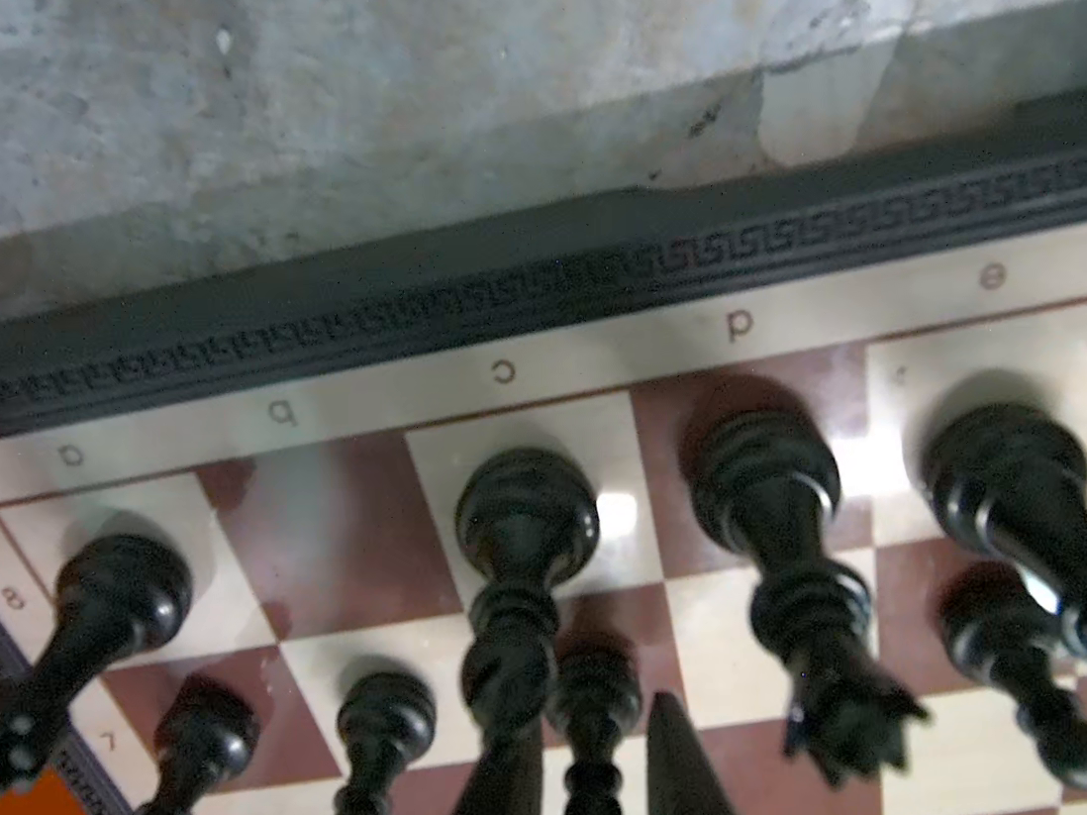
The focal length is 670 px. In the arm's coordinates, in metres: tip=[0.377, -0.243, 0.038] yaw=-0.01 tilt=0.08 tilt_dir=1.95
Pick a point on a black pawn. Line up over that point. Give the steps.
Black pawn: pixel (591, 716)
Going straight down, the gripper lands at: (586, 684)
Gap right in the image ≈ 0.001 m
Gap up in the image ≈ -0.004 m
Image right, in the arm's axes = (cos(yaw), sin(yaw)) = (cos(-0.01), sin(-0.01)) = (1.000, -0.010)
Image up, in the arm's axes = (-sin(yaw), cos(yaw)) = (0.010, 1.000)
Move = gap right × image right + gap up × image up = 0.001 × (1.000, -0.010) + (-0.004) × (0.010, 1.000) = (0.001, -0.004) m
Goal = tip + move = (0.377, -0.243) + (0.001, -0.004) = (0.378, -0.247) m
Distance to move = √(0.001² + (-0.004)²) = 0.004 m
Lined up already (within 0.02 m)? 0.004 < 0.02, so yes
